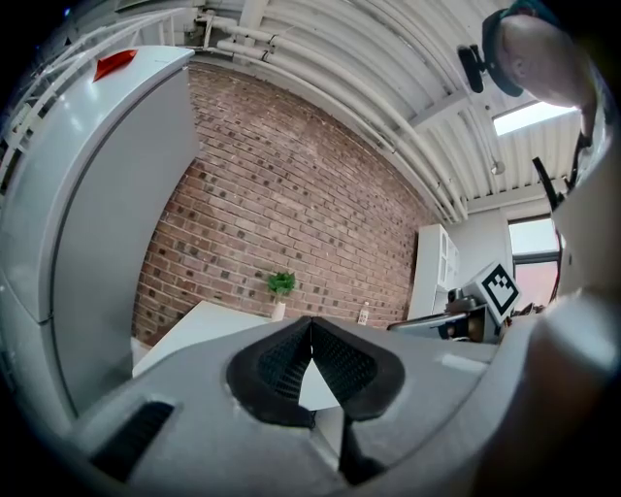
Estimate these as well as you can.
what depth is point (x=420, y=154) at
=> roughly 1.42 meters
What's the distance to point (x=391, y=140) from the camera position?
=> roughly 1.28 meters
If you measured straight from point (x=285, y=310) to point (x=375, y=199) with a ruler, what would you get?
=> roughly 1.26 meters
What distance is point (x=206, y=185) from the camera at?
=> roughly 0.70 meters
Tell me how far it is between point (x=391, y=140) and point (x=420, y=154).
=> roughly 0.52 meters
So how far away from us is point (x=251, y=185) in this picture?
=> roughly 0.83 meters
